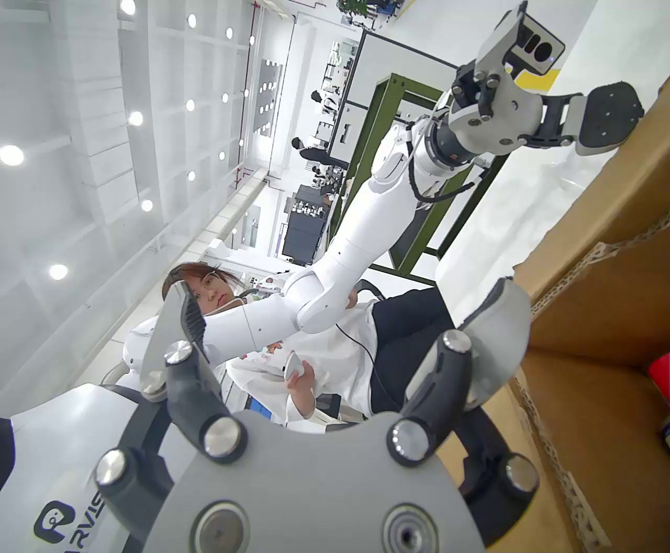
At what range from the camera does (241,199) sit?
6.548 meters

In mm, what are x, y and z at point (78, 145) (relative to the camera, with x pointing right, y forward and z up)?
(-3585, 3378, 1750)

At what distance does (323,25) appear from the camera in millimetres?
5187

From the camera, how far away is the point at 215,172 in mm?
6331

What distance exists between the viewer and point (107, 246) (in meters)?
4.205

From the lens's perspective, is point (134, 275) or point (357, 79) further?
point (134, 275)

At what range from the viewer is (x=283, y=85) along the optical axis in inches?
235.35

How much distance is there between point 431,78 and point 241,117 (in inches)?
263.64

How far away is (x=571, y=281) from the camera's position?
0.132 meters

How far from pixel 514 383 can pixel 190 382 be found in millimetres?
176

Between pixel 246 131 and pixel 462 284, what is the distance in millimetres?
7635

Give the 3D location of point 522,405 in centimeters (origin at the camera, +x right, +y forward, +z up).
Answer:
(11.4, 13.5, -8.1)

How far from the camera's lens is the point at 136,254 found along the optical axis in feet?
15.580

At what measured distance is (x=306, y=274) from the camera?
49.7 centimetres

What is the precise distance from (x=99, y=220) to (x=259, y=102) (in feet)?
15.147

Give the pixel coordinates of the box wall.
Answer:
(602, 314)

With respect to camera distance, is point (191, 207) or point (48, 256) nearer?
point (48, 256)

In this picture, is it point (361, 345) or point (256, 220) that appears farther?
point (256, 220)
